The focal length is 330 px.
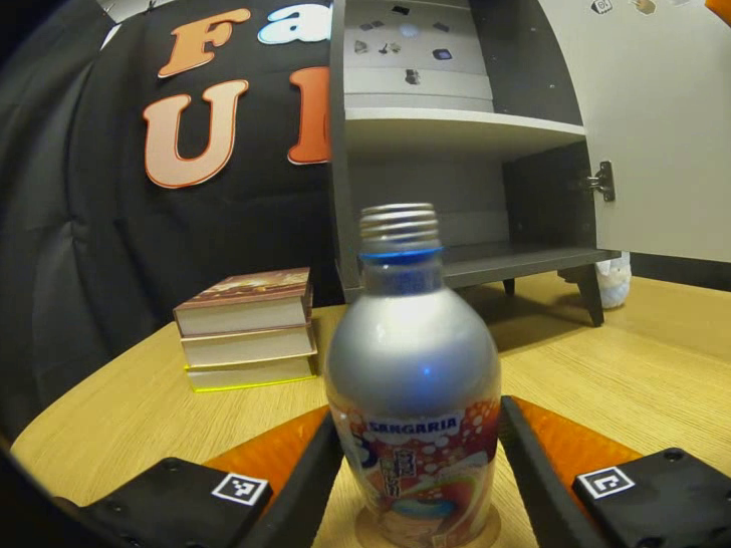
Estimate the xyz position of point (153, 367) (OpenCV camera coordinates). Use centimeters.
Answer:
(-38.9, 19.1, 46.4)

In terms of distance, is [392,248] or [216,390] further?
[216,390]

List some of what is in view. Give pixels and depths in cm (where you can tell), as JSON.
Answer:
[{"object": "door", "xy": [708, 127]}, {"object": "bottle", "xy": [414, 387], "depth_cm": 9.0}, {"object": "cabinet", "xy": [434, 115], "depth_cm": 32.0}]

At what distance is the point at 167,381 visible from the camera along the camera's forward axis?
0.415 metres

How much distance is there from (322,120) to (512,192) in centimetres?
53.0

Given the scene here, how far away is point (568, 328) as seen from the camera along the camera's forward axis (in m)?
0.436

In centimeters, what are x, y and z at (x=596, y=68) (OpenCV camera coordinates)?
(31.5, -33.5, 27.4)

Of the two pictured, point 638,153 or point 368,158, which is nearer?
point 638,153

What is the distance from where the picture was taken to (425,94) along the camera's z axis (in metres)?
0.594

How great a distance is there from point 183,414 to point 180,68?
1037 mm

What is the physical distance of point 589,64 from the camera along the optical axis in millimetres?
283

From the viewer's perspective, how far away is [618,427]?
0.193 meters

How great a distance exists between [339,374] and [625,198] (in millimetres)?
428

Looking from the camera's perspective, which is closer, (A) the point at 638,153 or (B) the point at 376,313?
(B) the point at 376,313

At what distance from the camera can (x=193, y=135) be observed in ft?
2.379

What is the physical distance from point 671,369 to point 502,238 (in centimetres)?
46.7

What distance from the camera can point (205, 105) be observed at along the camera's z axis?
71.3 cm

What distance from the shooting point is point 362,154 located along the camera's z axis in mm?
496
